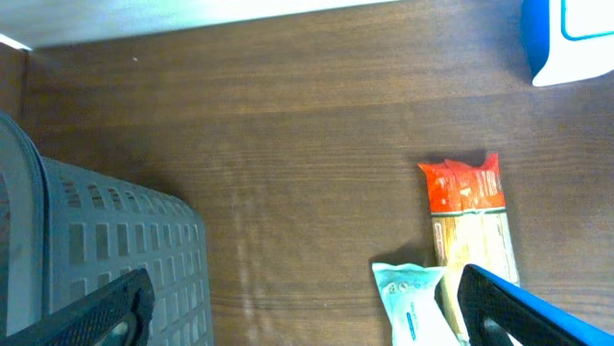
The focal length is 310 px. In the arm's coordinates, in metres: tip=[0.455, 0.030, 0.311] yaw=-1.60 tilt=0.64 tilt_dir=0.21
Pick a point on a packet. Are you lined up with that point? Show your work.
Packet: at (465, 192)
Where the gripper would land if lowered straight down: (348, 238)
Error right in the picture: about 0.134 m
Error up in the picture: about 0.055 m
Picture right, in the arm's axes = (cos(yaw), sin(yaw)) = (cos(-1.60), sin(-1.60)) = (-0.029, -1.000)
Picture up, in the arm's axes = (-sin(yaw), cos(yaw)) = (1.000, -0.029)
Move = error right * picture right + error up * picture up = 0.134 * (-0.029, -1.000) + 0.055 * (1.000, -0.029) = (0.051, -0.136) m
Goal = tip + move = (0.455, 0.030) + (0.051, -0.136) = (0.506, -0.106) m
Length of the move = sqrt(0.051^2 + (-0.136)^2) = 0.145 m
Lined up (within 0.02 m)? 0.145 >= 0.02, so no
